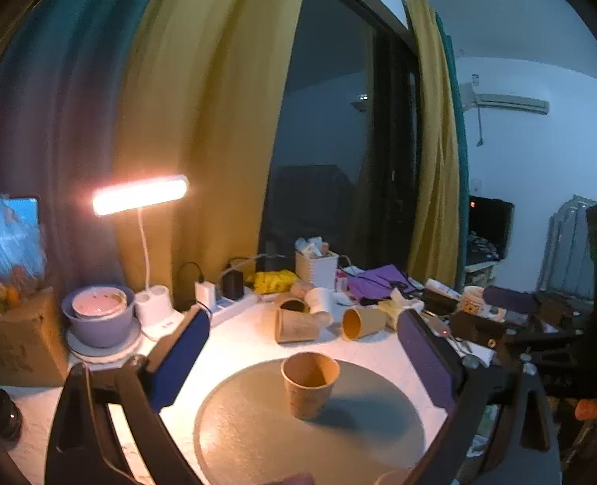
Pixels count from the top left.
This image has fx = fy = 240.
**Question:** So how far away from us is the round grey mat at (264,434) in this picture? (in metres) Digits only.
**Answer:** 0.233

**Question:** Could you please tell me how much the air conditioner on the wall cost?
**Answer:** I'm sorry, but I can't tell its price from the photo.

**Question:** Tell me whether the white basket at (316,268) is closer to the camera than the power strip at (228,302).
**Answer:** no

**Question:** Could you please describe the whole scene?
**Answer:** A cluttered white table stands beside a dark window with yellow and blue-green curtains, and dark gripper parts reach in from the lower edges. A paper cup sits upright on a round grey surface, with more cups and assorted items behind it. A lit lamp glows on the left, and an air conditioner hangs on the wall in the background.

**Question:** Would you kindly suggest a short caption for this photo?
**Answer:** Robot gripper at a cluttered table

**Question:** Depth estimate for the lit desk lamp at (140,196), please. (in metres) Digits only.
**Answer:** 0.287

